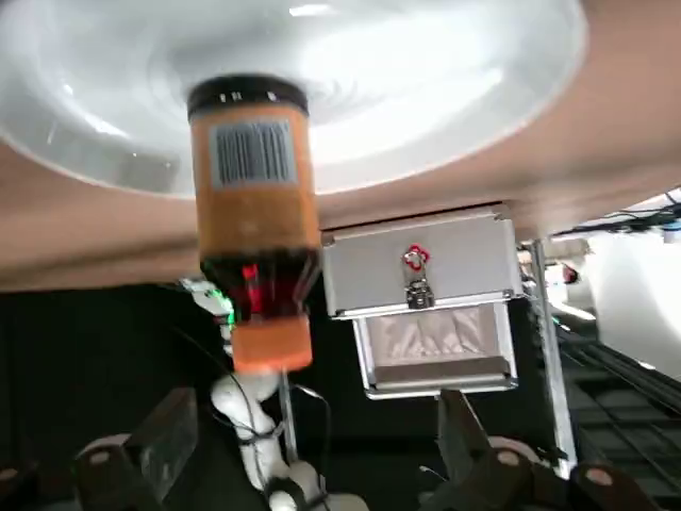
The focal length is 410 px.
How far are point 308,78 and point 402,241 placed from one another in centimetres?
39.6

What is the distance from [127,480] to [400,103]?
0.530ft

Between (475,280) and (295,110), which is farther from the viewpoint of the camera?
(475,280)

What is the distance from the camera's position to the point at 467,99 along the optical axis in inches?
6.95

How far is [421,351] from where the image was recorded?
0.714 meters

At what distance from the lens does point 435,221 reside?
0.521 metres

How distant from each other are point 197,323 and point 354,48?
3.952ft

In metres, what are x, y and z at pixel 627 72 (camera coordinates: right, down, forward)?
(0.129, -0.085, 0.185)

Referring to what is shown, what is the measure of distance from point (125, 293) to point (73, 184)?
3.078 feet

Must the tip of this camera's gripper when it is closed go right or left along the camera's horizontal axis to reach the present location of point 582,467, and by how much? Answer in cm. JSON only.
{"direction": "right", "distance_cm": 6.2}

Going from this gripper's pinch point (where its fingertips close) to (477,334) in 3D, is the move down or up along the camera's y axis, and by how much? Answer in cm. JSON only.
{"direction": "down", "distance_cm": 7.3}

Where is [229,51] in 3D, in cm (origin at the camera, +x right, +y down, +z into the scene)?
(-3.4, -6.3, 12.3)

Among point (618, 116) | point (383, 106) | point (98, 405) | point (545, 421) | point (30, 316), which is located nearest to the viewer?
point (383, 106)

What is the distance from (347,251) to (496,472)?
459 mm

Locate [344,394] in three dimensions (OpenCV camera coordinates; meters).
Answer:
(0.006, 0.416, 1.289)

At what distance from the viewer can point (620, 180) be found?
472 millimetres

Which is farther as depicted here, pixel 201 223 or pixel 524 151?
pixel 524 151

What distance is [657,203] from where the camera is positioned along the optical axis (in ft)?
2.740

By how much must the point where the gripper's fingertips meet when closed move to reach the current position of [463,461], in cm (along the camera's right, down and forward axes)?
(4.0, 0.2, -4.9)

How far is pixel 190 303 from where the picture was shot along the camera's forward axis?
4.062 ft

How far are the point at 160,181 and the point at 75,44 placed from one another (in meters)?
0.097

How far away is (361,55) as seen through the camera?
0.443 ft

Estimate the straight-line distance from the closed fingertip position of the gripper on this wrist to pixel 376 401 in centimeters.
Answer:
119.1

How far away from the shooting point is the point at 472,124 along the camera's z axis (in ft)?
0.619

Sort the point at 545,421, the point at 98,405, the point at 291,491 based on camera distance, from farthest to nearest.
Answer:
the point at 545,421, the point at 291,491, the point at 98,405

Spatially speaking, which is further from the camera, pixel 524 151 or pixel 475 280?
pixel 475 280

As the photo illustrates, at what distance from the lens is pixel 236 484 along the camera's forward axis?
48.56 inches
